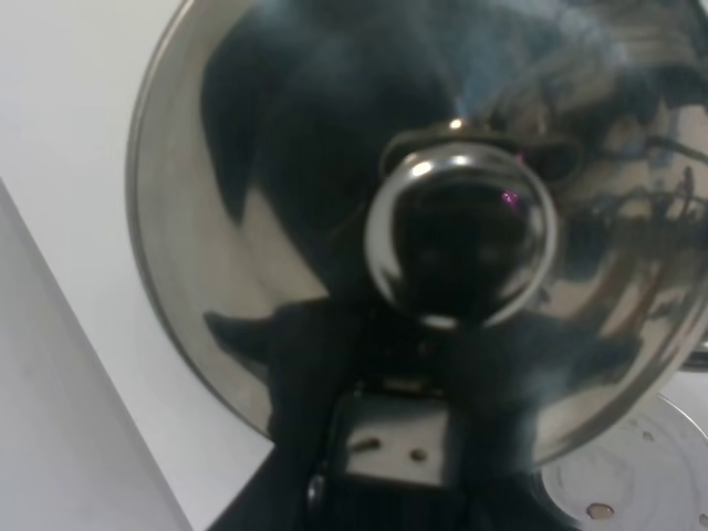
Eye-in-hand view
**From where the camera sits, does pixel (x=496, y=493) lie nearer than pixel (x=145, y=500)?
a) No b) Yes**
b

